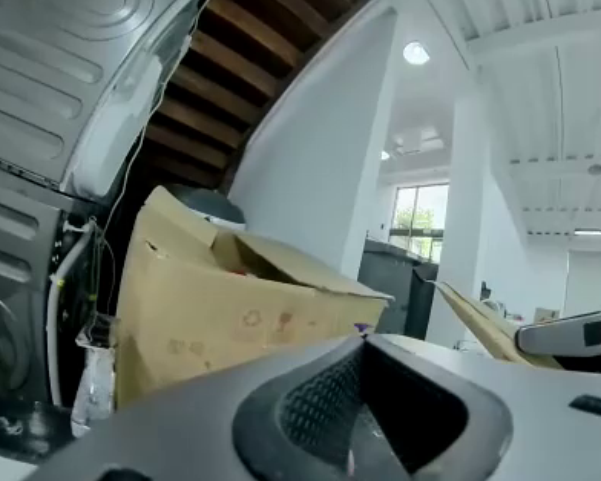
Operator: depth of the surface at (328, 299)
Robot: Looks like 1.5 feet.
Operator: Which of the two, the surface at (210, 83) or the surface at (252, 356), is further from the camera?
Robot: the surface at (210, 83)
Operator: I want to know how far the surface at (169, 354) is from the camera.
Robot: About 1.1 feet.
Operator: distance camera the surface at (555, 153)
Robot: The camera is 5.0 feet from the surface at (555, 153).
